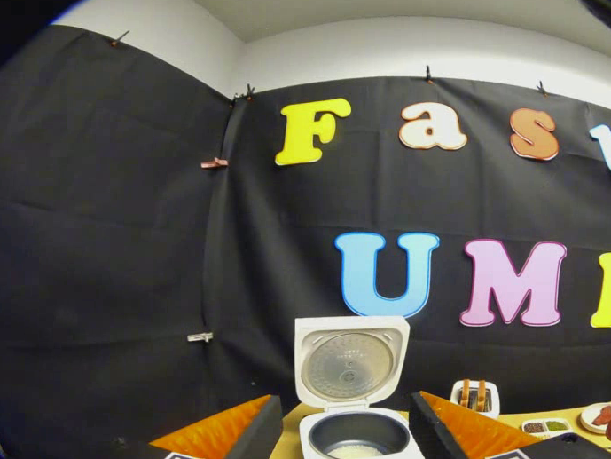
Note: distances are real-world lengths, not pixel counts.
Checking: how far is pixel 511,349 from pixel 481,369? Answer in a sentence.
They're about 12.8 cm apart.

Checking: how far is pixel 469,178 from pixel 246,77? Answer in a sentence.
They're about 123.3 cm apart.

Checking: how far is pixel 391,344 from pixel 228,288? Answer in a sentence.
They're about 70.7 cm apart.

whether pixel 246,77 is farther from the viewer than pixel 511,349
yep

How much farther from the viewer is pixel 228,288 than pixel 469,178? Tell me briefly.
Estimated 21.6 cm.

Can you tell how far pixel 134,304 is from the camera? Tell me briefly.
Maybe 76.1 cm.

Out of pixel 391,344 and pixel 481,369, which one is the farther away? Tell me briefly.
Pixel 481,369.

